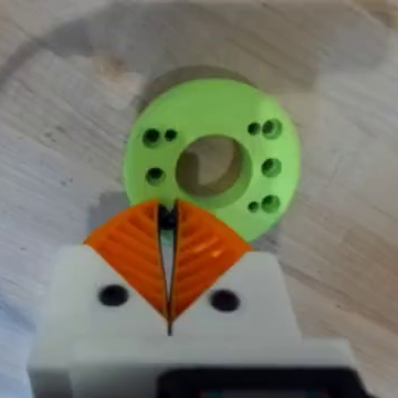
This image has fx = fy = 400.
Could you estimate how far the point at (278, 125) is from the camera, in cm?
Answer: 21.0 cm
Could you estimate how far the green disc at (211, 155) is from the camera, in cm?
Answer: 21.3 cm
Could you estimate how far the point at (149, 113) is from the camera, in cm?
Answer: 20.2 cm
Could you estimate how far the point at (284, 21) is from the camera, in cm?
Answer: 20.2 cm
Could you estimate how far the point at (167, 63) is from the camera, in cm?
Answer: 19.9 cm
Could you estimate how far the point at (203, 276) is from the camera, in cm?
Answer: 15.5 cm
